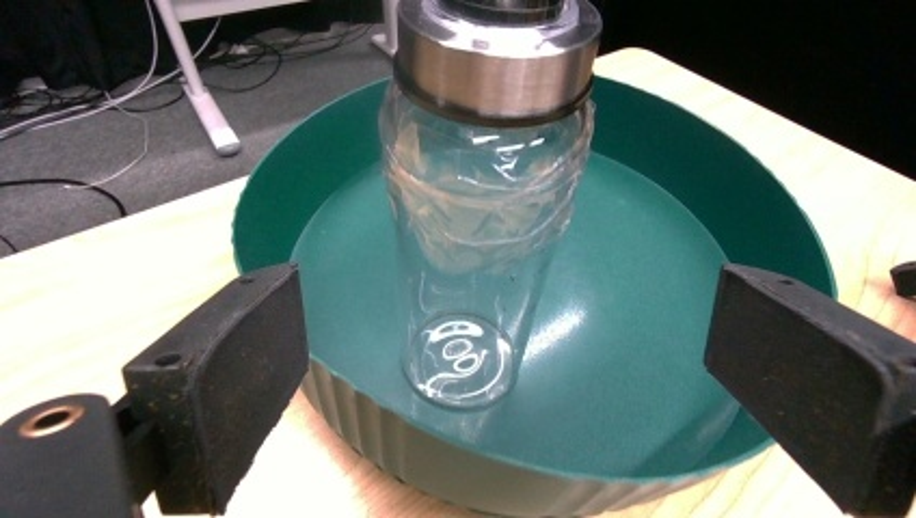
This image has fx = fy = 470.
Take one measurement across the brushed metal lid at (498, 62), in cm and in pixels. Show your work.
Physical size ≈ 4.7 cm
Opposite edges: (396, 62), (593, 62)
Size in pixels = 593 − 396 = 197 px
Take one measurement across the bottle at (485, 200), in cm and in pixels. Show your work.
Physical size ≈ 5.2 cm
Opposite edges: (390, 193), (571, 208)
Size in pixels = √((571 − 390)² + (208 − 193)²) = 182 px
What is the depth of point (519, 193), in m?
0.119
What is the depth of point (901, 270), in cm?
31.4
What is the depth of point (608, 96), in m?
0.324
